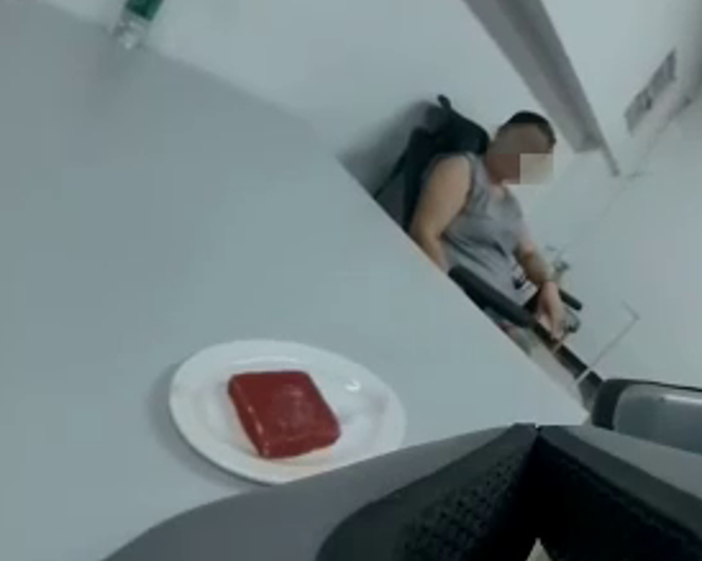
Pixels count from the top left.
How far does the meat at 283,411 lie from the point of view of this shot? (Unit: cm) 27.0 cm
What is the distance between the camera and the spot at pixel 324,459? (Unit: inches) 10.5 in
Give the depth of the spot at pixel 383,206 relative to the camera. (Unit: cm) 128.6 cm
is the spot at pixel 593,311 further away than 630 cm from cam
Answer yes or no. no
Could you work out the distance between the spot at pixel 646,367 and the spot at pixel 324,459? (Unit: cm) 298.1 cm
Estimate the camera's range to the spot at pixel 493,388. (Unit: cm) 45.1 cm
